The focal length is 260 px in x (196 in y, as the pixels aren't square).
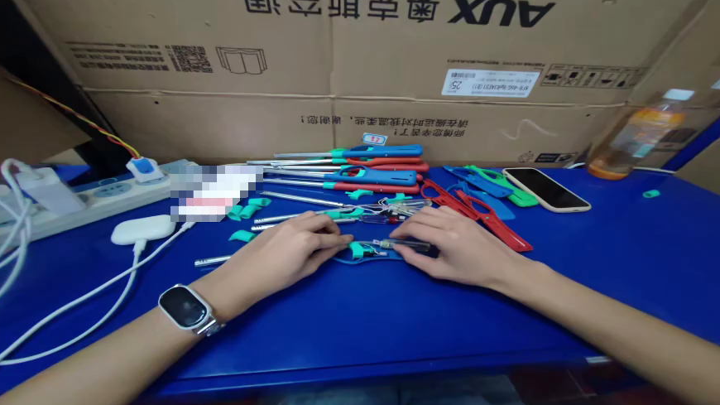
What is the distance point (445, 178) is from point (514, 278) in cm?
27.8

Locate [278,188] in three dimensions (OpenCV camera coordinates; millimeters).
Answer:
(-136, -34, 455)

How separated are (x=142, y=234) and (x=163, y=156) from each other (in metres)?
0.237

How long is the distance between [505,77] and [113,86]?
0.571 metres

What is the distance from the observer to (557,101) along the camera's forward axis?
0.406 metres

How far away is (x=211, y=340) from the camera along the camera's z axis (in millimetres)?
247

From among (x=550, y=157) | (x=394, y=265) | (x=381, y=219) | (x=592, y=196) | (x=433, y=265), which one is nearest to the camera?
(x=433, y=265)

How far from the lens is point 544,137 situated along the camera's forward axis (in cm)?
47.3

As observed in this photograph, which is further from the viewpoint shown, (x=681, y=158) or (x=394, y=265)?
(x=681, y=158)

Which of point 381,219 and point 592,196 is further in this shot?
point 592,196

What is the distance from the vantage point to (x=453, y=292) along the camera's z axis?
0.920 feet

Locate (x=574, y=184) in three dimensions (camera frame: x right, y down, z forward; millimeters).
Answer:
(427, -48, 504)

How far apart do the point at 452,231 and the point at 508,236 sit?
152 millimetres

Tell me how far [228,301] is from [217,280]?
0.080 ft

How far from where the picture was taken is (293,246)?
253 millimetres

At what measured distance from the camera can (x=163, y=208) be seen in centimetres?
38.9

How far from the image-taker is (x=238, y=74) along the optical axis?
0.361 metres

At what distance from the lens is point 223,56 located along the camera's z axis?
0.342m

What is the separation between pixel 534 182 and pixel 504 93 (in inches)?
9.51

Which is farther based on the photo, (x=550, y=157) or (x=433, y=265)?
(x=550, y=157)

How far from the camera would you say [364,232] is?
357 millimetres

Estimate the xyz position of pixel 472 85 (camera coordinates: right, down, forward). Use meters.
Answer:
(0.173, -0.238, 0.379)

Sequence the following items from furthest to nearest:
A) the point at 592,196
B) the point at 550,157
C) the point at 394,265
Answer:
the point at 550,157, the point at 592,196, the point at 394,265
